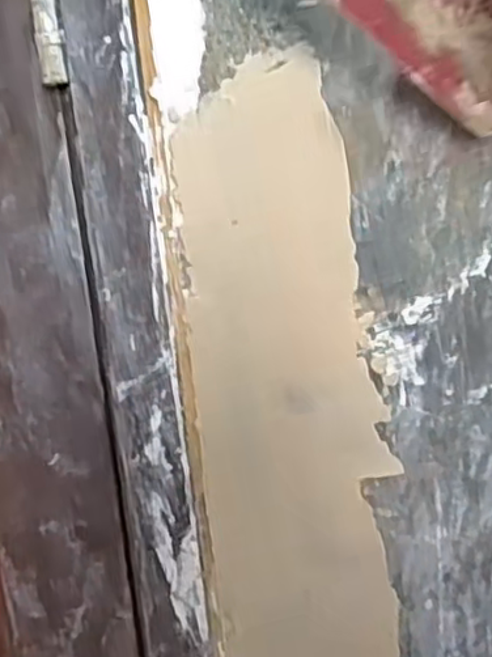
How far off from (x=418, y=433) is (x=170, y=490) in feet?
0.404

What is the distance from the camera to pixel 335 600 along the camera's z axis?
38.8 cm

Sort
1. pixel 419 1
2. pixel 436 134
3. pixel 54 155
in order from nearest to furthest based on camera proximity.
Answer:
1. pixel 419 1
2. pixel 436 134
3. pixel 54 155

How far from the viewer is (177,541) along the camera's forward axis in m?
0.394

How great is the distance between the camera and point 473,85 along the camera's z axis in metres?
0.306

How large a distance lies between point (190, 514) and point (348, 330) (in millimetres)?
121

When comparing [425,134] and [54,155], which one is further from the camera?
[54,155]

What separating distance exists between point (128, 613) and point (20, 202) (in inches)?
8.40

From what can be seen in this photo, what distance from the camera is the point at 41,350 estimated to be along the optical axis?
15.38 inches

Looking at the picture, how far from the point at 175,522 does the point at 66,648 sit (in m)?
0.096

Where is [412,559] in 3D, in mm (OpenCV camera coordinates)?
(81, 112, 377)

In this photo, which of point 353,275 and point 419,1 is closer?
point 419,1

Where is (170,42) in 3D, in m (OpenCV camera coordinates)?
(-0.032, -0.125, 0.346)

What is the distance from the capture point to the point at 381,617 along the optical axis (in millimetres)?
385

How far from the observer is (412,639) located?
384mm

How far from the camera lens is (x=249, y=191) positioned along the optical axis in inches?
13.95

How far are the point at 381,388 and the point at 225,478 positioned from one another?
0.088 metres

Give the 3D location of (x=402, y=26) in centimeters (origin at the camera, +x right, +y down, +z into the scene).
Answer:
(6.0, -11.4, 29.4)

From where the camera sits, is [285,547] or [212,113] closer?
[212,113]

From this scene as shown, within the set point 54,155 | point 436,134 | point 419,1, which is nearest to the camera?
point 419,1

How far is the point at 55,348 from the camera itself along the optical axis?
0.390 meters

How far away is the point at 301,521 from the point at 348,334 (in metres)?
0.095

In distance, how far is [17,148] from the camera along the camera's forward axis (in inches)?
14.69
